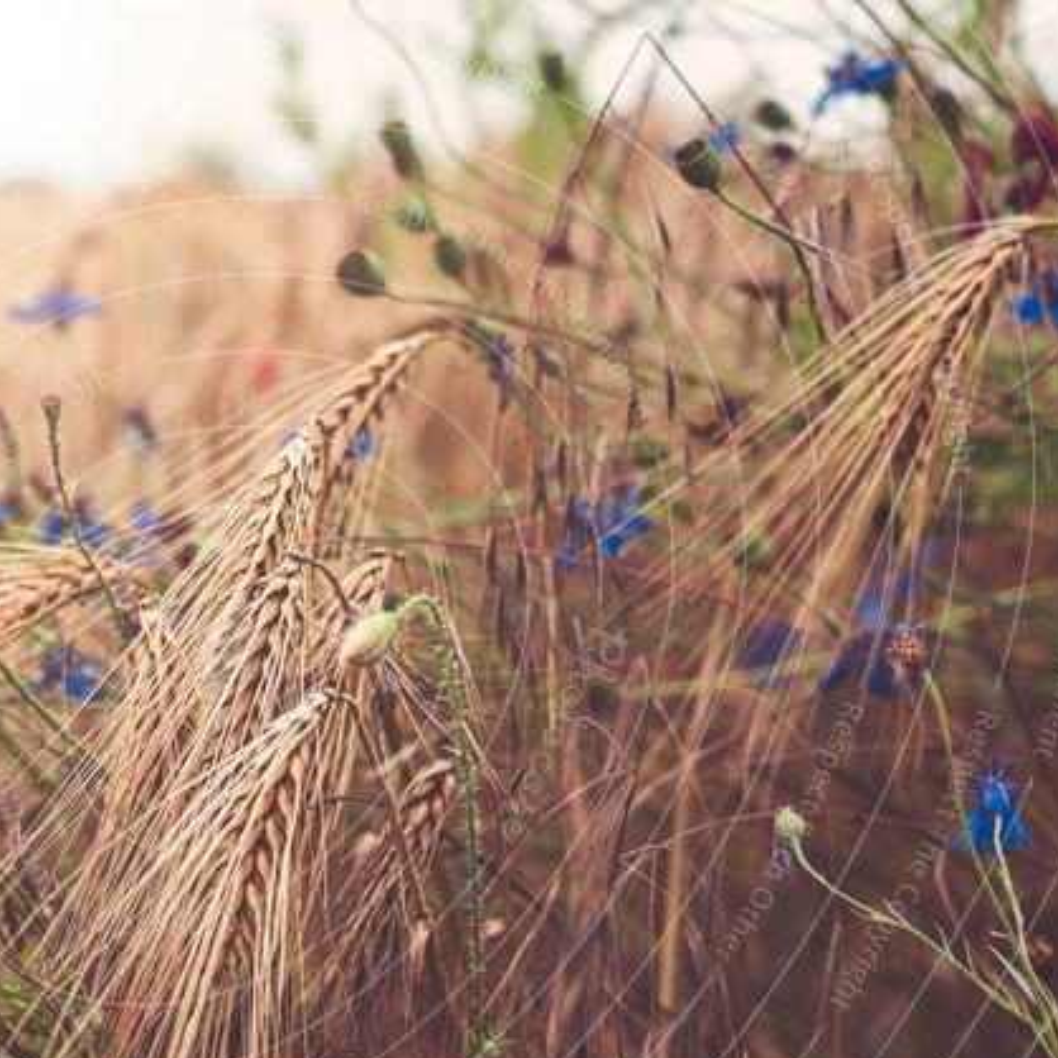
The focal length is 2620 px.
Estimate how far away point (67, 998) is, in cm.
53.0
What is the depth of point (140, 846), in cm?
52.6
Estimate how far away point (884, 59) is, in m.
0.614
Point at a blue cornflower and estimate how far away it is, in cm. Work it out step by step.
Location: (871, 634)
Endpoints: (856, 684), (889, 560)
Size in the image = √((889 - 856)² + (684 - 560)²) = 128 px
Actual size ≈ 3.0 cm
Distance from the camera = focal length · actual size / size in the image = 2620 · 3.0 / 128 = 61.4 cm
